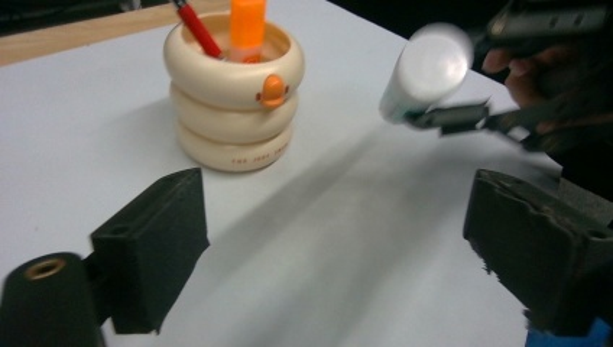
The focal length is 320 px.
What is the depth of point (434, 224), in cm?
27.4
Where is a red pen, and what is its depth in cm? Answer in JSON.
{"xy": [206, 41], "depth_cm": 23.0}
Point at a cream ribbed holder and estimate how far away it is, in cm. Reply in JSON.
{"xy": [234, 97], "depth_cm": 20.8}
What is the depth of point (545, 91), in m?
0.214
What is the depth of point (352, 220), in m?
0.260
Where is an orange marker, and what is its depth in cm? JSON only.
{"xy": [247, 16], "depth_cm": 23.3}
